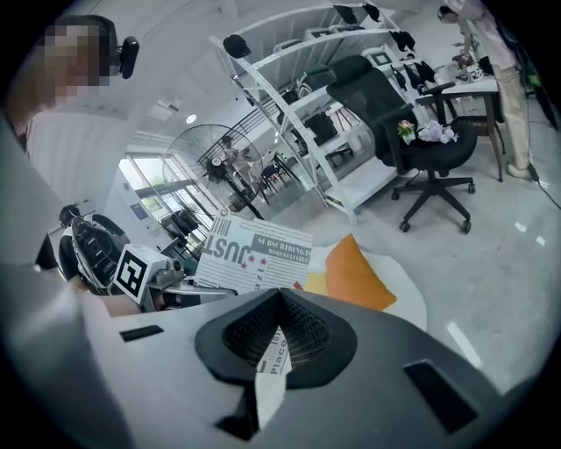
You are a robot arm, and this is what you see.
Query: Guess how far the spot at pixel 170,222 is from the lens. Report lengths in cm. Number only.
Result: 288.0
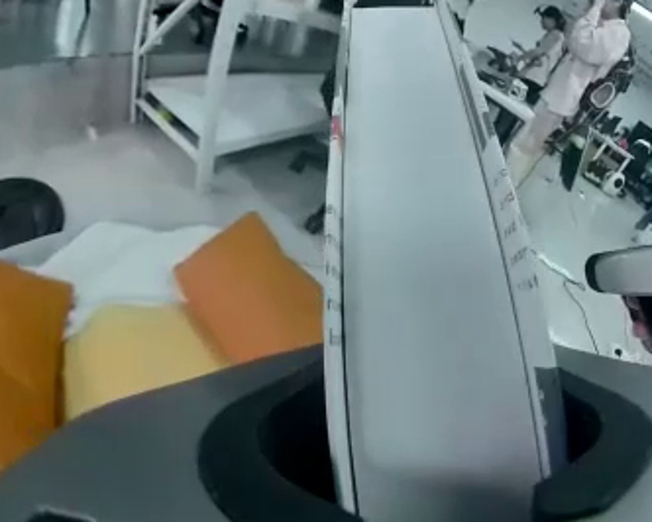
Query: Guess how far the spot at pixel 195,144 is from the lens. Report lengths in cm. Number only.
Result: 106.9
